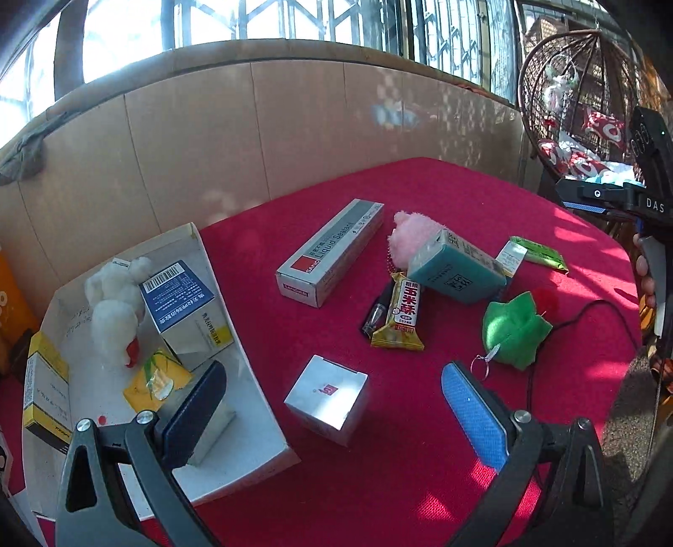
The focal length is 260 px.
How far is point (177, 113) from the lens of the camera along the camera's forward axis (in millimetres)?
255

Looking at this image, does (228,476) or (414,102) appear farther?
(414,102)

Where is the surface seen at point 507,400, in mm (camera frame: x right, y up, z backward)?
(128, -85, -145)

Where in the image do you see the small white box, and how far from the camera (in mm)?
(326, 398), 118 mm

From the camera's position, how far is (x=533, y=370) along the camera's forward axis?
15.7 centimetres

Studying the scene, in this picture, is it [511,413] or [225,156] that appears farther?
[225,156]

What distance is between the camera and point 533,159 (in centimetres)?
140.8

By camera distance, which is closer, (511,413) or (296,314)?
(511,413)

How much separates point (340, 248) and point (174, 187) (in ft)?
0.887

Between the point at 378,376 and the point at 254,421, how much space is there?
0.303ft

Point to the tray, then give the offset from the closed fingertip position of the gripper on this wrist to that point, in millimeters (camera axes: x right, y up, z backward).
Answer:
[253, 438], offset (-52, -65, -12)

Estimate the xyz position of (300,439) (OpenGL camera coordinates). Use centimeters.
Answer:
(-2.1, -9.8, -14.3)

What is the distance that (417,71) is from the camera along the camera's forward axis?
53.8 centimetres

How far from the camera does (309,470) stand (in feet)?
0.417

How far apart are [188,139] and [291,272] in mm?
271

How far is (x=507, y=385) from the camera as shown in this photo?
0.154 metres

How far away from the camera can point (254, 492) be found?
11.4 cm

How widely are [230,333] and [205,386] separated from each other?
4.38 inches

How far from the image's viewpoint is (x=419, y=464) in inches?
4.89
